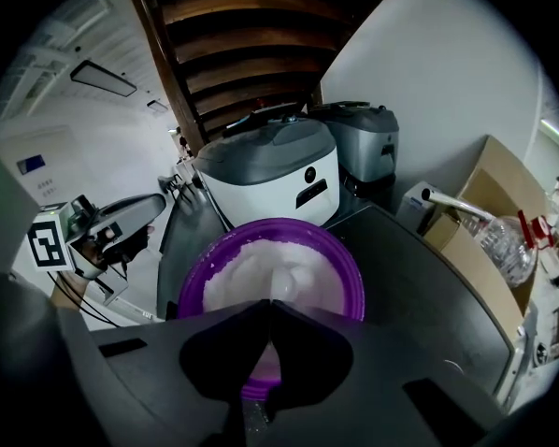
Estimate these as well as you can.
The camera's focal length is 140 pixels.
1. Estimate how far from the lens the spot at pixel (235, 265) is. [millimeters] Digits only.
169
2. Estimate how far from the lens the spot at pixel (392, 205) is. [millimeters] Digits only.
1022
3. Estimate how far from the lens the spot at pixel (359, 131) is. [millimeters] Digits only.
613
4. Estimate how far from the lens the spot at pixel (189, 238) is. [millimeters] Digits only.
1903
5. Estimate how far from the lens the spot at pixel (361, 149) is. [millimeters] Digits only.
664
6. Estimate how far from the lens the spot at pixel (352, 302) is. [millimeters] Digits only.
97
